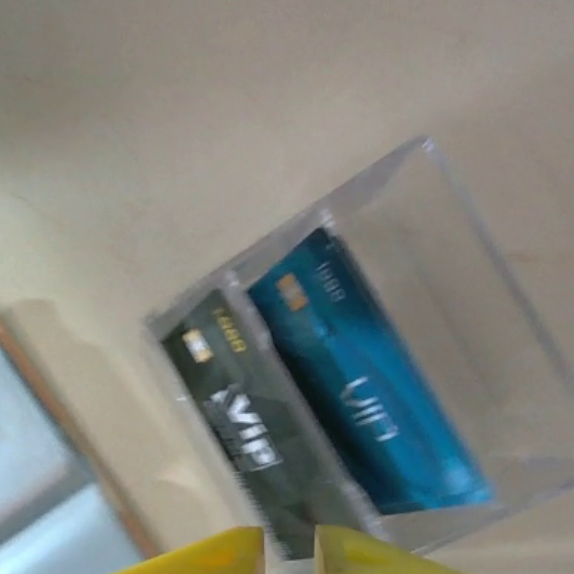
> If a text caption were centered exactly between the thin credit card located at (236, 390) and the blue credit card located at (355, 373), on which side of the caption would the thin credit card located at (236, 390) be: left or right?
left
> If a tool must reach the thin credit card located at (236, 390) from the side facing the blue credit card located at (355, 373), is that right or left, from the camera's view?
right
